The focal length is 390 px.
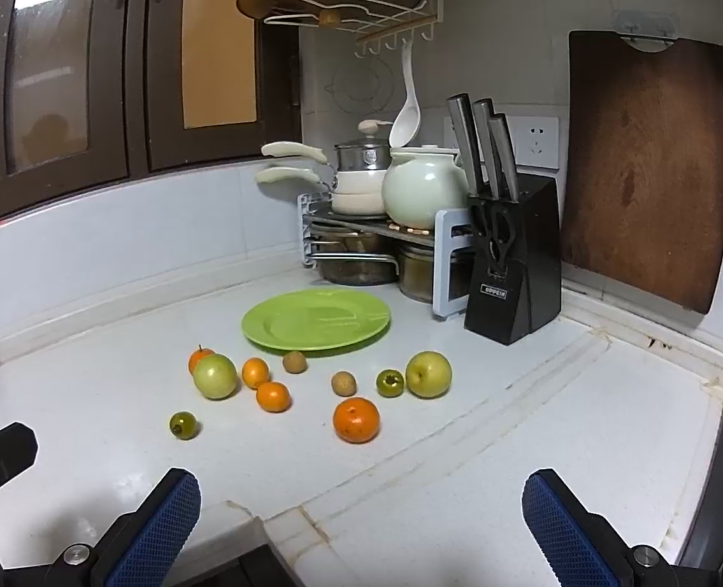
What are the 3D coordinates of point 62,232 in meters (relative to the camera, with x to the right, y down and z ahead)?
(-0.545, -0.137, 0.564)

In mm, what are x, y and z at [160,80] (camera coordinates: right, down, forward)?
(-406, -459, 652)

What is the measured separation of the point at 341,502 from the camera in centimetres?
27.6

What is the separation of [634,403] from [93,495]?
590 millimetres

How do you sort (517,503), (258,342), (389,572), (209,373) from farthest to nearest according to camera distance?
(258,342)
(209,373)
(517,503)
(389,572)

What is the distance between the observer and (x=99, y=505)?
25.4cm

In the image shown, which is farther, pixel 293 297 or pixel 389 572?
pixel 293 297

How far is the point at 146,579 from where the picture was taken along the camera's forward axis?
6.2cm

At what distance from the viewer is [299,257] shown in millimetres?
877

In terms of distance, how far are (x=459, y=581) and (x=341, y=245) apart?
23.82 inches

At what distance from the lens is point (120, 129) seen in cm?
63.4

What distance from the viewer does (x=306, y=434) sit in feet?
1.168

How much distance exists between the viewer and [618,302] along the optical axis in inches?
21.21

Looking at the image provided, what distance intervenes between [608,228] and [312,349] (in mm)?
465

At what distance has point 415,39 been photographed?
2.316 ft

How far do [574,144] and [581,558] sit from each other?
23.90 inches

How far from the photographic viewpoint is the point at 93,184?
24.88 inches

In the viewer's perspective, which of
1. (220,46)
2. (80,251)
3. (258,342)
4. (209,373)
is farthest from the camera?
(220,46)

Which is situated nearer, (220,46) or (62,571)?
(62,571)

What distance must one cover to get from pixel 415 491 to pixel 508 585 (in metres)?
0.111

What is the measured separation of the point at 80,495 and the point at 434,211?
1.873ft

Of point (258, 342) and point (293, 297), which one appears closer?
point (258, 342)

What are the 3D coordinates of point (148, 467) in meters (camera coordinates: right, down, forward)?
(-0.204, 0.157, 0.305)
